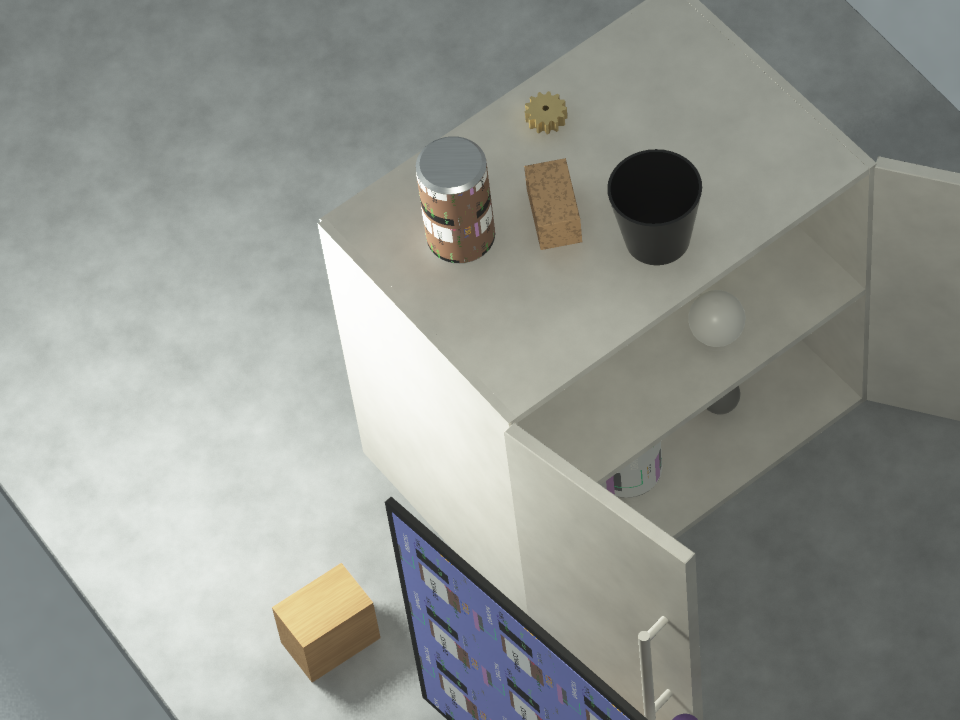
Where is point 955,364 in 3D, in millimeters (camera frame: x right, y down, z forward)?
(489, 5, 3572)

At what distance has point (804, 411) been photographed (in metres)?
3.672

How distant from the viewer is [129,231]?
3.878 metres

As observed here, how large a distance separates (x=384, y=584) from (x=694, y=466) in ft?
1.143

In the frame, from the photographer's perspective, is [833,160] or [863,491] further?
[863,491]

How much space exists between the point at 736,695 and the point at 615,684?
0.136 m

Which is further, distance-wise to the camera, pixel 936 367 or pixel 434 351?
pixel 936 367

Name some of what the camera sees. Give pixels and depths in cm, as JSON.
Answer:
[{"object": "gear", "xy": [546, 112], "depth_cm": 337.6}, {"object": "can", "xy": [455, 199], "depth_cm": 321.2}]

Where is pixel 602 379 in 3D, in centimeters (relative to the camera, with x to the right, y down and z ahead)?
(12.2, 1.9, 346.7)

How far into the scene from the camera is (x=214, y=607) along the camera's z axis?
3608 mm

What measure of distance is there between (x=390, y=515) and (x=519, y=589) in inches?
17.89

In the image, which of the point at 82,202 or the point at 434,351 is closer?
the point at 434,351

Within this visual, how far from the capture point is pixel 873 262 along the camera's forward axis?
3.464 metres

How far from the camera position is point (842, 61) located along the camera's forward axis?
393.1cm

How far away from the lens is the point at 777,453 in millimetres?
3646

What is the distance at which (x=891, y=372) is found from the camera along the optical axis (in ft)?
11.883

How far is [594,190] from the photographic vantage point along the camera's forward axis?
3340mm

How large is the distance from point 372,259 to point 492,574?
1.347 ft
